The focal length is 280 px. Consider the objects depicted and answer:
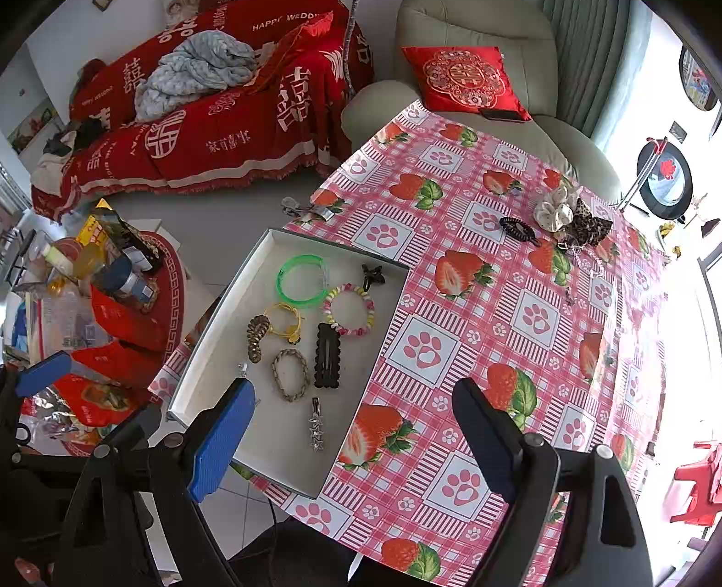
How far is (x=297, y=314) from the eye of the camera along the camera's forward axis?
1.129 feet

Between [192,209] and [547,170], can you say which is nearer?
[547,170]

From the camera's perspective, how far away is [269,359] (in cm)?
32.8

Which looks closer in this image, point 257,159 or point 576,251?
point 576,251

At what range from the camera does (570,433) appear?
267mm

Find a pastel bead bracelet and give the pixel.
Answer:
[349,310]

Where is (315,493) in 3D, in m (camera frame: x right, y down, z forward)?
(-0.046, 0.206, 0.237)

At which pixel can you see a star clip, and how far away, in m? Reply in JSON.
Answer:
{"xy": [317, 427], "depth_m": 0.289}

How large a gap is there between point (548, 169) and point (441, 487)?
2.174 feet

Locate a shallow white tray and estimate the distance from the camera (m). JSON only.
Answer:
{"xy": [213, 329], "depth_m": 0.328}

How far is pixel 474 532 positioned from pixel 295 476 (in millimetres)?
228

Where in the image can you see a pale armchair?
(520, 32)

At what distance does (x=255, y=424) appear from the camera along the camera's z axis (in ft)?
0.95

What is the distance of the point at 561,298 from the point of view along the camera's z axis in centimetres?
35.9

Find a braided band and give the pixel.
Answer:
(291, 375)

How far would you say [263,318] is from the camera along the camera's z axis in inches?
13.11

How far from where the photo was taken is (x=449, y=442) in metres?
0.28

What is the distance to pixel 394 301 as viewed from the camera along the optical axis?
0.36m

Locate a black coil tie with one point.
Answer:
[516, 229]

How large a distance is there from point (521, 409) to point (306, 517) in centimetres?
29.0

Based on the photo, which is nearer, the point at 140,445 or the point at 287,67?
the point at 140,445

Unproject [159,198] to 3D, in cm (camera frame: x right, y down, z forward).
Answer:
(-117.3, -57.3, 128.0)

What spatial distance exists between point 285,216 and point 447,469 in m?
1.10
